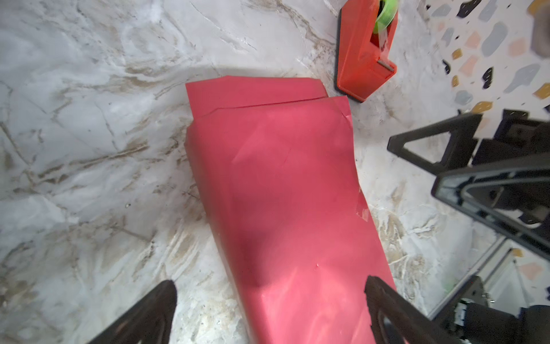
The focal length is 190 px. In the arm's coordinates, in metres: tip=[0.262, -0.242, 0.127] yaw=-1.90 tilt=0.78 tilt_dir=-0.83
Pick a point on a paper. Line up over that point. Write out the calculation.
Paper: pixel (283, 193)
Going straight down, the gripper lands at: (239, 271)
Offset right in the image ≈ 0.031 m
Offset up in the image ≈ 0.052 m
Image right, in the arm's axes = (cos(yaw), sin(yaw)) = (cos(-1.90), sin(-1.90)) = (-0.323, -0.946)
Image up, in the arm's axes = (-sin(yaw), cos(yaw)) = (0.946, -0.323)
Move = offset right · image right + offset up · image up = 0.031 · (-0.323, -0.946) + 0.052 · (0.946, -0.323) = (0.039, -0.046) m
Target = tip + move = (0.262, -0.242) + (0.039, -0.046) = (0.301, -0.288) m
Distance to move = √(0.039² + (-0.046)²) = 0.060 m
Lined up already (within 0.02 m)? 0.060 ≥ 0.02, so no
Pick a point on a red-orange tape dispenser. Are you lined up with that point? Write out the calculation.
Red-orange tape dispenser: pixel (363, 50)
Going straight down, the gripper lands at: (239, 271)
Offset right in the image ≈ 0.176 m
Offset up in the image ≈ 0.251 m
Image right, in the arm's axes = (cos(yaw), sin(yaw)) = (cos(-1.90), sin(-1.90)) = (-0.323, -0.946)
Image up, in the arm's axes = (-sin(yaw), cos(yaw)) = (0.946, -0.323)
Move = offset right · image right + offset up · image up = 0.176 · (-0.323, -0.946) + 0.251 · (0.946, -0.323) = (0.181, -0.248) m
Target = tip + move = (0.262, -0.242) + (0.181, -0.248) = (0.443, -0.490) m
Distance to move = √(0.181² + (-0.248)²) = 0.307 m
Lined up (within 0.02 m)? 0.307 ≥ 0.02, so no
